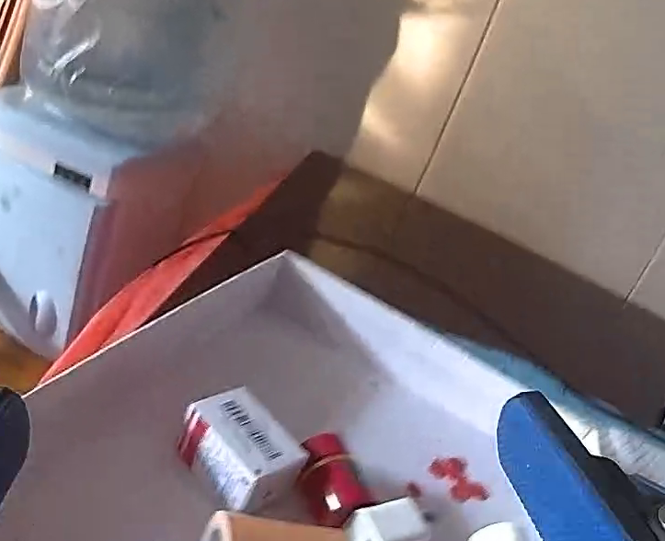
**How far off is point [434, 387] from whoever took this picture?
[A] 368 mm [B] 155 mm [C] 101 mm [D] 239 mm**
A

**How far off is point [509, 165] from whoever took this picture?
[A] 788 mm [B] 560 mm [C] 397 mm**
A

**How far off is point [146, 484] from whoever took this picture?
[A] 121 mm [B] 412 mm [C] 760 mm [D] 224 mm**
D

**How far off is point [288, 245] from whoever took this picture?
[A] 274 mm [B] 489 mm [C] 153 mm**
B

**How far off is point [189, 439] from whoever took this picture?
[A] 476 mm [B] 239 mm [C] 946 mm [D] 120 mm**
B

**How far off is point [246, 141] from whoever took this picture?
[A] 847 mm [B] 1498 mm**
A

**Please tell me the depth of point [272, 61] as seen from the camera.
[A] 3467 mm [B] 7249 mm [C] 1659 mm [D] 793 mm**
D

